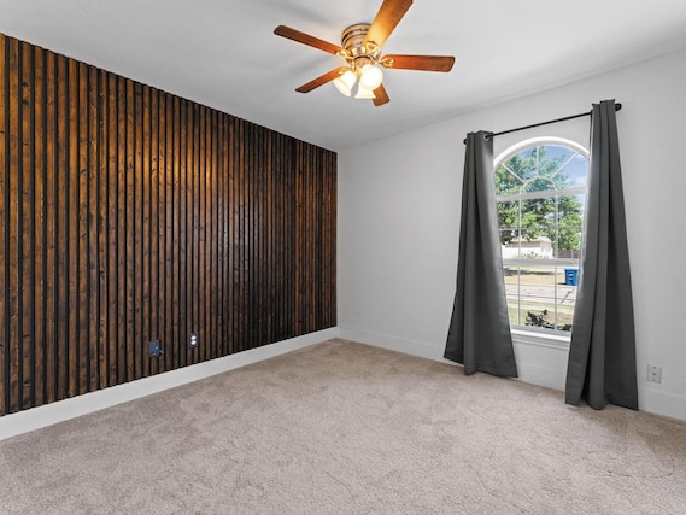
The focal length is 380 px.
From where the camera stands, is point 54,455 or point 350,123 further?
point 350,123

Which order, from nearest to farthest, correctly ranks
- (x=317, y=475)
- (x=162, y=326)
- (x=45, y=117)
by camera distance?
(x=317, y=475) < (x=45, y=117) < (x=162, y=326)

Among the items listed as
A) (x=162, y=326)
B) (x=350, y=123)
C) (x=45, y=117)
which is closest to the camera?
(x=45, y=117)

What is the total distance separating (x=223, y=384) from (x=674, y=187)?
11.8 ft

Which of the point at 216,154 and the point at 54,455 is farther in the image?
the point at 216,154

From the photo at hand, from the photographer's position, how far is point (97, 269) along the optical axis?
109 inches

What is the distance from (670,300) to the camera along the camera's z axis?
254 cm

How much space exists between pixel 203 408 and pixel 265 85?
2457 mm

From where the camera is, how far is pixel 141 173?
3001 mm

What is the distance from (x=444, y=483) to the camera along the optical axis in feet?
6.38

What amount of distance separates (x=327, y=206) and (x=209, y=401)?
258 cm

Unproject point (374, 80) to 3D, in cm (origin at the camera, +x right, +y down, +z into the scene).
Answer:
(19, -107, 232)

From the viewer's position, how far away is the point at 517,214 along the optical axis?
3422 millimetres

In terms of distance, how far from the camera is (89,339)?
8.97 feet

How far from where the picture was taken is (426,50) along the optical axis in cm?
253

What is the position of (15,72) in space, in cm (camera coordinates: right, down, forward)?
(-203, -114, 242)

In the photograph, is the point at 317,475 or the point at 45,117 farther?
the point at 45,117

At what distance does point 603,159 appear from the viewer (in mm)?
2653

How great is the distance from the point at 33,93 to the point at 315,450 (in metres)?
2.84

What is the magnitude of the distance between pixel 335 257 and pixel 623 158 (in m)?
3.04

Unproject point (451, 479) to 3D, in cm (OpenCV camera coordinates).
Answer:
(56, 115, 197)

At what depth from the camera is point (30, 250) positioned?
2474 mm

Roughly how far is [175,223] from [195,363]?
1202mm
